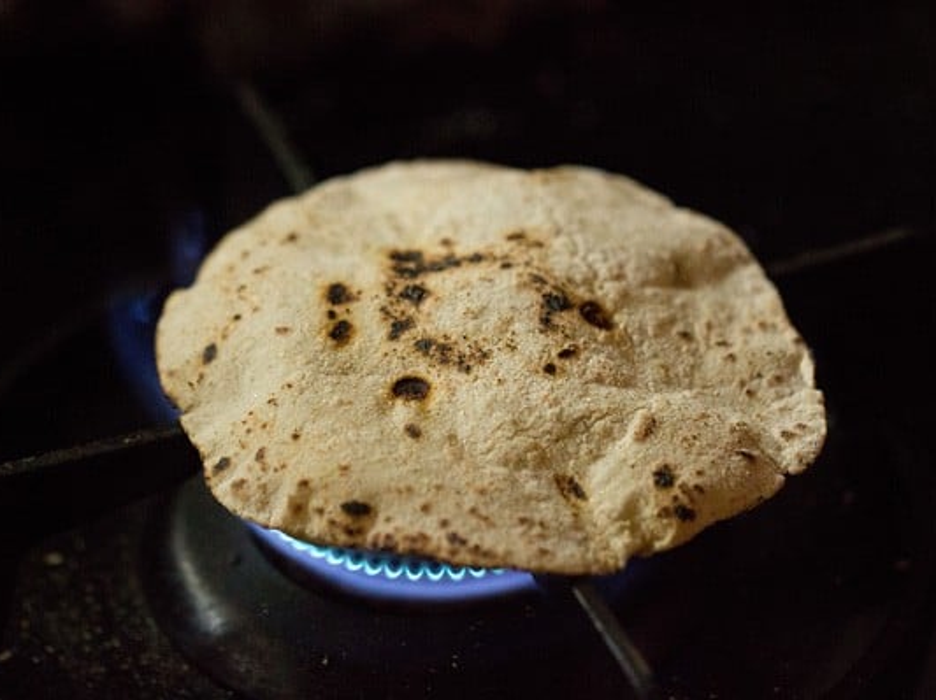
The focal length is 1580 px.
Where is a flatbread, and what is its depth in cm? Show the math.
Position in the image: (489, 367)
Endpoints: (157, 351), (820, 393)
Size in pixels = √((820 - 157)² + (393 - 351)²) = 664 px
Actual size ≈ 17.5 cm
Distance from the camera = focal length × actual size / size in pixels = 1580 × 17.5 / 664 = 41.6 cm
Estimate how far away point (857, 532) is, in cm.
47.6
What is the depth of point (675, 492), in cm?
38.7
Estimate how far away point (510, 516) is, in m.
0.38
